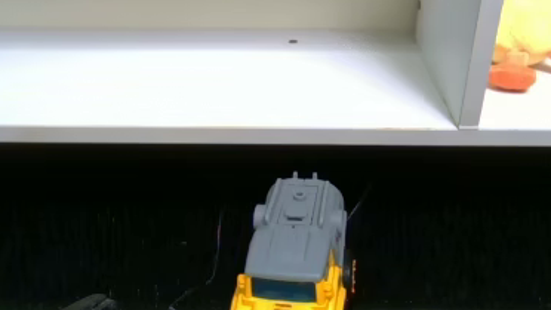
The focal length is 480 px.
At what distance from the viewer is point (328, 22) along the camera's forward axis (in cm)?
46.0

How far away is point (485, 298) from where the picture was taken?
0.957ft

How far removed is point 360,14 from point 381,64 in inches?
3.56

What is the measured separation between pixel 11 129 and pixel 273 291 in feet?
0.65

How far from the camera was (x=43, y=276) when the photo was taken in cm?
33.1

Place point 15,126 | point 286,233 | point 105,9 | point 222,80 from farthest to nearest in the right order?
1. point 105,9
2. point 222,80
3. point 15,126
4. point 286,233

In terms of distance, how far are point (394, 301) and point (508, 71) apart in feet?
0.56

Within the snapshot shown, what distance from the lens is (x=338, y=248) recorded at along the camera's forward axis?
0.867 ft

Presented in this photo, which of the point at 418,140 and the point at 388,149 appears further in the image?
the point at 388,149

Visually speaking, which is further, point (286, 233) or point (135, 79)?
point (135, 79)

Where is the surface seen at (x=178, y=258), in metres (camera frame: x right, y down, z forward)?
(-0.067, 0.073, 0.339)

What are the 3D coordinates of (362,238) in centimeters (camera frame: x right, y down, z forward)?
(6.5, 6.2, 34.9)

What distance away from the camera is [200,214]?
0.38 meters

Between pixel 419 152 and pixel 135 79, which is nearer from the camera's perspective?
pixel 135 79

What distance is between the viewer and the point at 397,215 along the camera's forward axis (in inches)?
14.58

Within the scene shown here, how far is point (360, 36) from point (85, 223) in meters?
0.28

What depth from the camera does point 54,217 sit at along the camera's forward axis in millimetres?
388

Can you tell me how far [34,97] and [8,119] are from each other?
0.107 feet

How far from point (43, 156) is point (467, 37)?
38.5 cm

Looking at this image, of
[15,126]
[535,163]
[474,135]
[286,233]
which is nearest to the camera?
[286,233]

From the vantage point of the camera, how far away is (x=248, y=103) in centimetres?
32.7

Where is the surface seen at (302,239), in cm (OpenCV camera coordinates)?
(1.5, 4.3, 24.4)

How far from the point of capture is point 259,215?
26.9 centimetres
